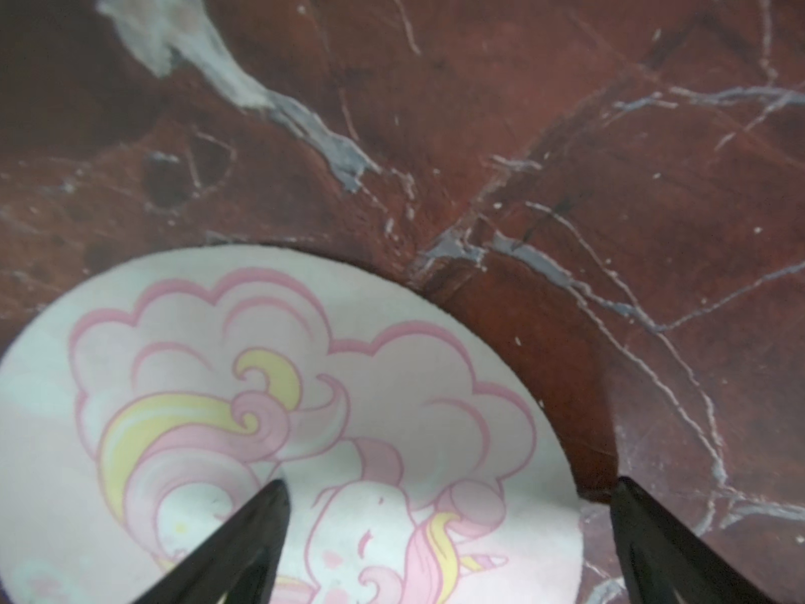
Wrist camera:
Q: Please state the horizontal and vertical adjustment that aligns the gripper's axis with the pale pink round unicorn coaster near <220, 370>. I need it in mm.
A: left: 60 mm, then up: 33 mm
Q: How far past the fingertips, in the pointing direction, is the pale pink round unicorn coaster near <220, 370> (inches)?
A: 0.4 in
